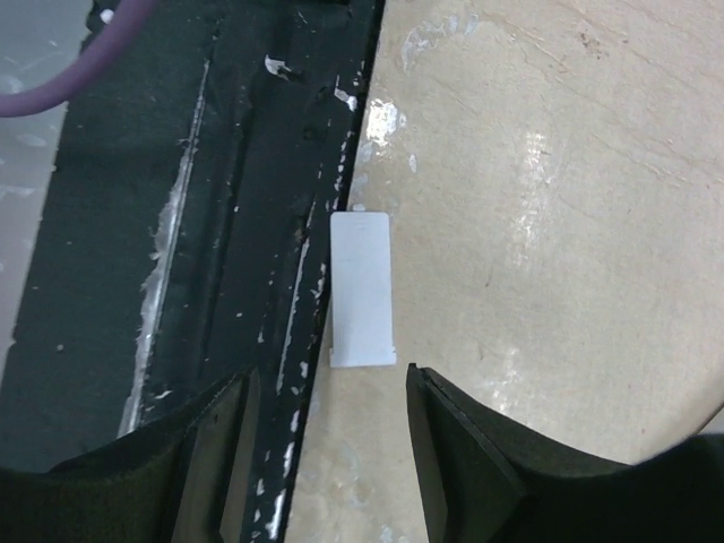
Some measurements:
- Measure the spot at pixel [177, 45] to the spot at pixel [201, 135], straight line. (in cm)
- about 3.6 centimeters
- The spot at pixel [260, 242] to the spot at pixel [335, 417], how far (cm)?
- about 7.6 centimeters
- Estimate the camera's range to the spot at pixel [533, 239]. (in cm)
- about 21.1 centimeters
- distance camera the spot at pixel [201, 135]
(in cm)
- about 18.8 centimeters
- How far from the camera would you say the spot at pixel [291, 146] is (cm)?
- about 19.7 centimeters
